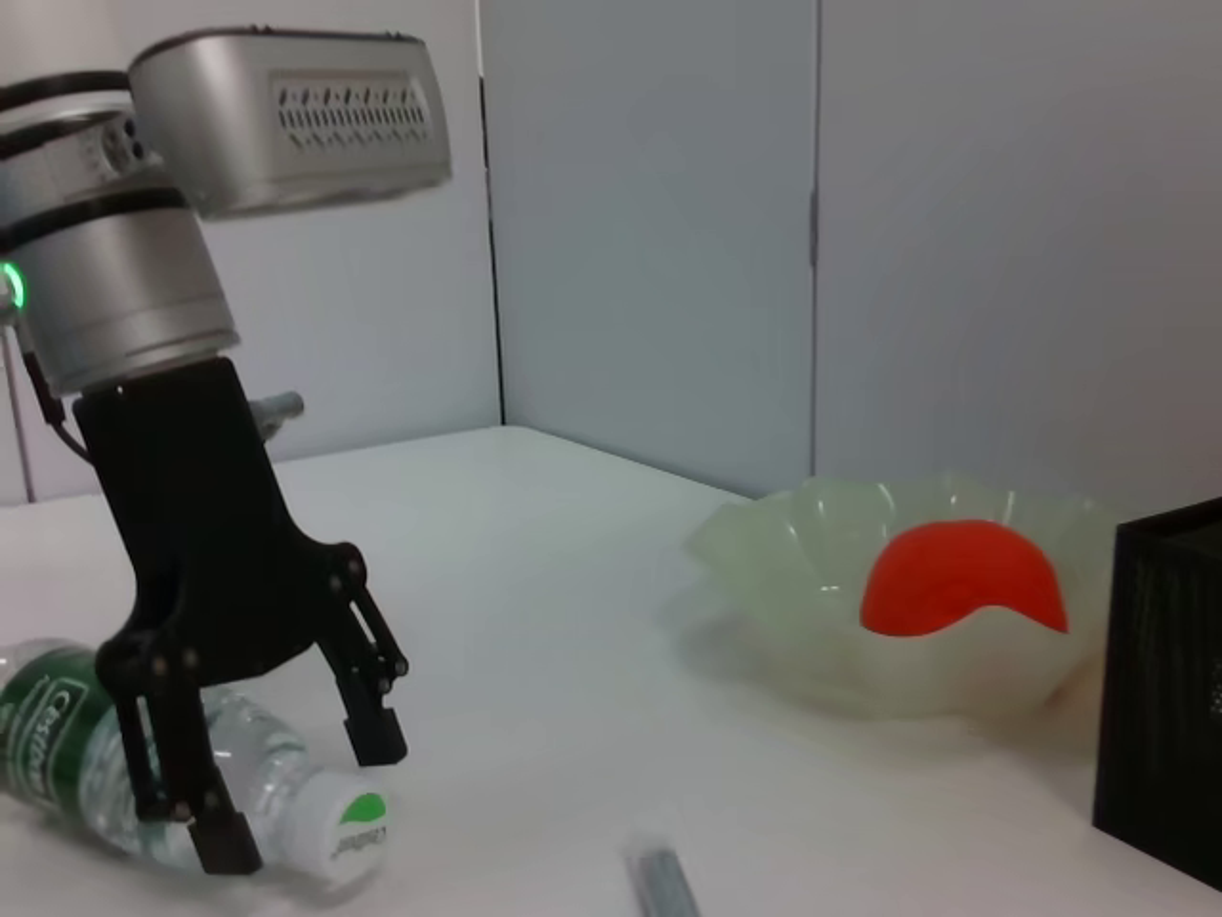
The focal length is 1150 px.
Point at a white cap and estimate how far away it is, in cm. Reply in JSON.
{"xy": [333, 839], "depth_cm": 35.5}
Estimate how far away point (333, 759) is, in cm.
47.1
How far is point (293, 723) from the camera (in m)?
0.502
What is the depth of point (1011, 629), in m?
0.439
